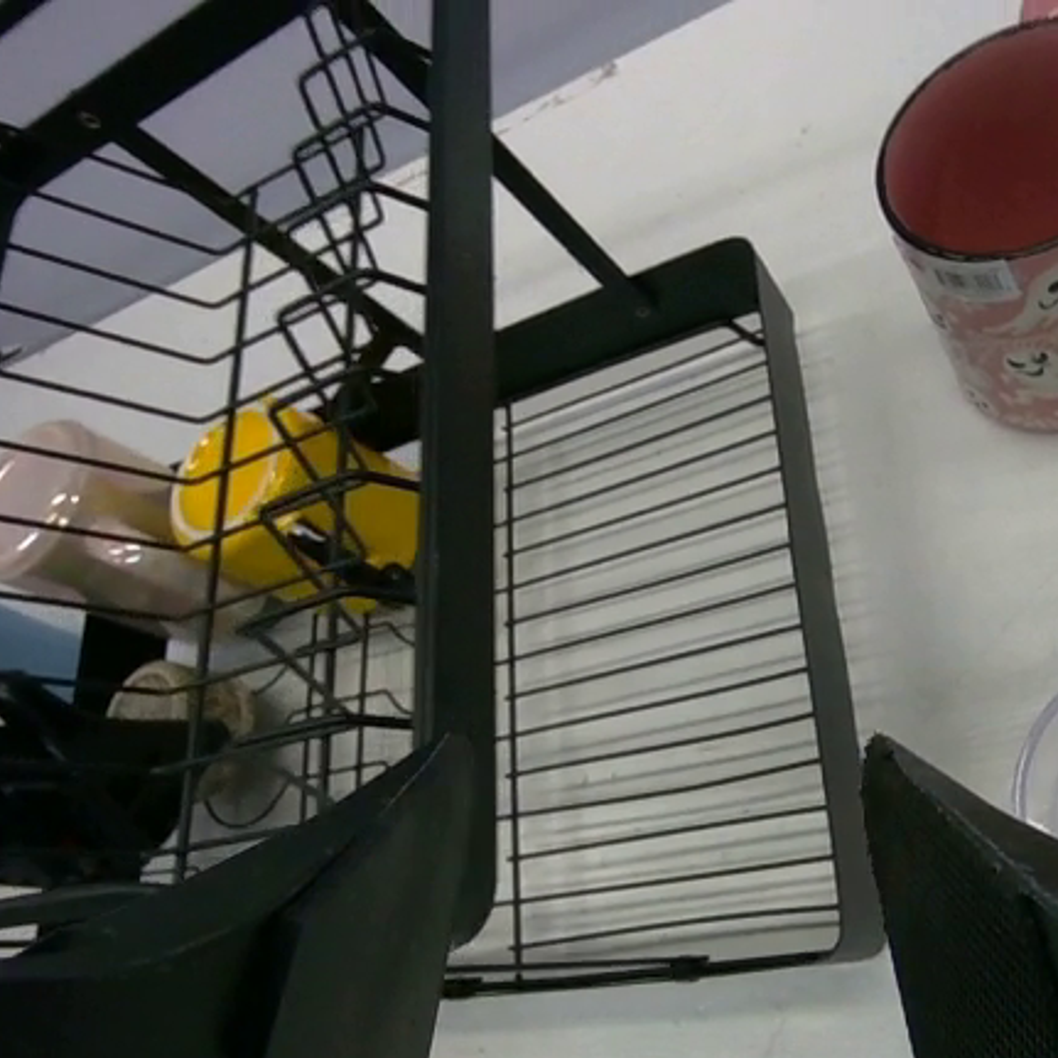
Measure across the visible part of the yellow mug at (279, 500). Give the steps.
True span ≈ 10.3 cm
Edges: (193, 451), (391, 565)
Apparent span = √((391 - 193)² + (565 - 451)²) = 228 px
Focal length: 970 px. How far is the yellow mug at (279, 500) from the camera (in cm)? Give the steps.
Distance = focal length × true span / apparent span = 970 × 10.3 / 228 = 43.8 cm
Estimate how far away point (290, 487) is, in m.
0.42
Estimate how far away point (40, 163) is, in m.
0.32
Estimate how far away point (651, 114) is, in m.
0.54
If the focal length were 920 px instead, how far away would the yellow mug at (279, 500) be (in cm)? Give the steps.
Distance = focal length × true span / apparent span = 920 × 10.3 / 228 = 41.6 cm
